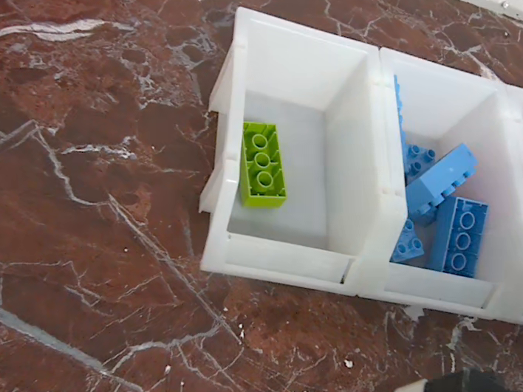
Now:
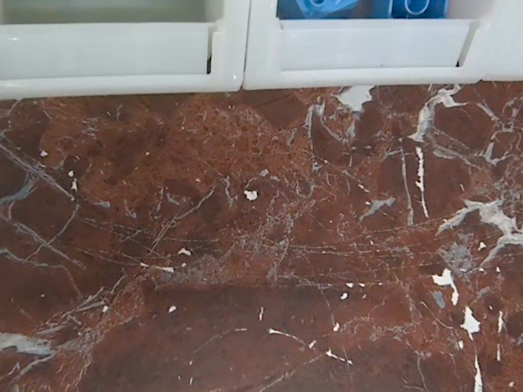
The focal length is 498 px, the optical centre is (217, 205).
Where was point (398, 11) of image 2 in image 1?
[447, 266]
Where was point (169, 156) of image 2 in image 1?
[300, 326]
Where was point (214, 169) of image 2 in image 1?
[327, 341]
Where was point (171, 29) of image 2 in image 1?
[328, 255]
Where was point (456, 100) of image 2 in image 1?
[474, 326]
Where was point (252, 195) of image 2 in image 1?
[349, 364]
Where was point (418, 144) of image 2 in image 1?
[451, 351]
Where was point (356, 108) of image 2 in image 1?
[414, 319]
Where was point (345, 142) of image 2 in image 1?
[407, 340]
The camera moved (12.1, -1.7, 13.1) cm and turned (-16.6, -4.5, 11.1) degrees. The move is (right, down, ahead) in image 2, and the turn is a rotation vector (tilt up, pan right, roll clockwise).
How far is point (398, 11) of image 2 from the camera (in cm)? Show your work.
In image 1: (447, 266)
Lens distortion: small, but non-square pixels can throw off triangulation
Depth: about 25.1 cm
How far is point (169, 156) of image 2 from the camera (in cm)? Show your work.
In image 1: (300, 326)
Lens distortion: small, but non-square pixels can throw off triangulation
Depth: about 24.5 cm
